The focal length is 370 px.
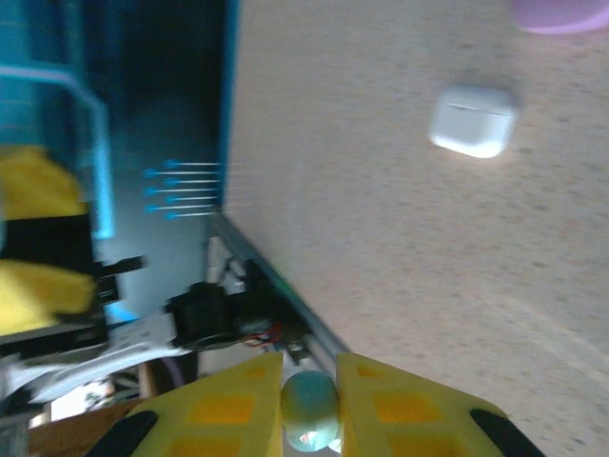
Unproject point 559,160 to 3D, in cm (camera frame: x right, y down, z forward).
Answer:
(15.4, -4.4, 22.4)

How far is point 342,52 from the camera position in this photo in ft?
1.280

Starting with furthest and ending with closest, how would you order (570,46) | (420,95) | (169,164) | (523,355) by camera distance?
1. (169,164)
2. (420,95)
3. (523,355)
4. (570,46)

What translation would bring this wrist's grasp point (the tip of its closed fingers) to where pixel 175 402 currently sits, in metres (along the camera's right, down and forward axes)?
(-0.025, -0.004, -0.027)

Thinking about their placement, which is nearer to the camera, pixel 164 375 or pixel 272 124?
pixel 272 124

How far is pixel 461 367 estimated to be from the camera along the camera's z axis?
11.68 inches

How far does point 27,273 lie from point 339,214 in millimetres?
314

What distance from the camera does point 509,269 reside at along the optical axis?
25.7cm

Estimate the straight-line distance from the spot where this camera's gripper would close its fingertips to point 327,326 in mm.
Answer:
374

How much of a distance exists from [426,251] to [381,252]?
56 mm

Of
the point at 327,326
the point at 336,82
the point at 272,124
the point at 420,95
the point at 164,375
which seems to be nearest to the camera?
the point at 420,95

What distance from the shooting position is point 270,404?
6.5 cm

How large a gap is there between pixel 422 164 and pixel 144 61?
544 mm

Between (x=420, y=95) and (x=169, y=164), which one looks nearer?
(x=420, y=95)

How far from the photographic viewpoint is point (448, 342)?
1.002 ft

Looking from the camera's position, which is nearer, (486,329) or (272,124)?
(486,329)

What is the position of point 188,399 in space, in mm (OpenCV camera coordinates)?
(-21, 30, 67)

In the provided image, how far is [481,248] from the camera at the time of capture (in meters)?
0.273

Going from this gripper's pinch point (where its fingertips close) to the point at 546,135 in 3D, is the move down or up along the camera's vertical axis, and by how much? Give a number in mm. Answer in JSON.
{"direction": "up", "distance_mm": 95}

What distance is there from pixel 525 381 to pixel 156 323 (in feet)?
1.353

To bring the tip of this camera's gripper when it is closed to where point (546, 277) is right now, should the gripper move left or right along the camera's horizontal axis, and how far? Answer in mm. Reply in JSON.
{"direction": "right", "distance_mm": 152}

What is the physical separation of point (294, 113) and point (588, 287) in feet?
1.217

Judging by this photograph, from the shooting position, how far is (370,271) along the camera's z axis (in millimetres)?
381

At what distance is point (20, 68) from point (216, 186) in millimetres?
368

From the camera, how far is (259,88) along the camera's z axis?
563 millimetres

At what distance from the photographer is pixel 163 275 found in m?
0.812

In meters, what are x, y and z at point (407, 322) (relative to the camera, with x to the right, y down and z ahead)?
(0.094, 0.083, 0.342)
